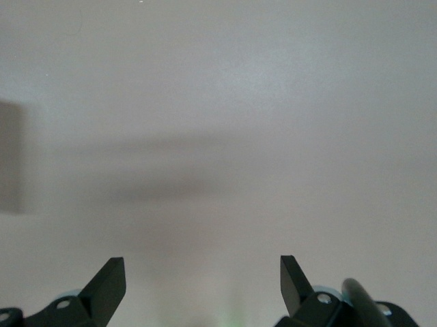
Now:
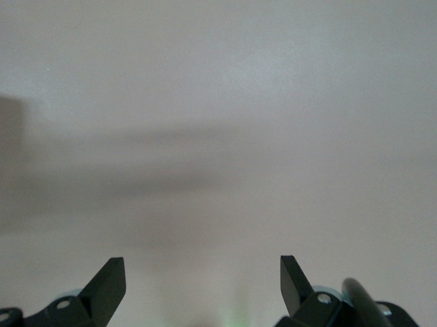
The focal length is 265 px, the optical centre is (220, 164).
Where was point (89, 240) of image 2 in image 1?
[86, 243]
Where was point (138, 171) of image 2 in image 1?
[135, 174]
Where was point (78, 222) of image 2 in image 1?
[75, 225]
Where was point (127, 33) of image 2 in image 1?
[124, 40]
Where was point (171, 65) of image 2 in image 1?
[167, 71]
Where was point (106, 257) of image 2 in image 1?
[105, 258]
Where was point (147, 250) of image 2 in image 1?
[143, 252]
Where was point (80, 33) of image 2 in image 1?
[79, 40]
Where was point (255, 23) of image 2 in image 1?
[248, 31]
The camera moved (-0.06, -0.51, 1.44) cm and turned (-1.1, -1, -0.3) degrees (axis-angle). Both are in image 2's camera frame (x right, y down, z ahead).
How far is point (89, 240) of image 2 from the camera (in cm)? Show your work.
Same point in image 1: (86, 243)
Lens distortion: small
With the camera's turn undone = (86, 243) rotated by (1.1, 1, 0.3) degrees = (92, 236)
Parallax in y = 236 - 240 = -4 px, too small to triangulate
Depth ≈ 61.6 cm
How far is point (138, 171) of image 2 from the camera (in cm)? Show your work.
Same point in image 1: (135, 174)
Lens distortion: small
With the camera's turn undone = (135, 174) rotated by (1.1, 1, 0.3) degrees = (140, 168)
Parallax in y = 168 - 171 = -3 px, too small to triangulate
Depth ≈ 56.9 cm
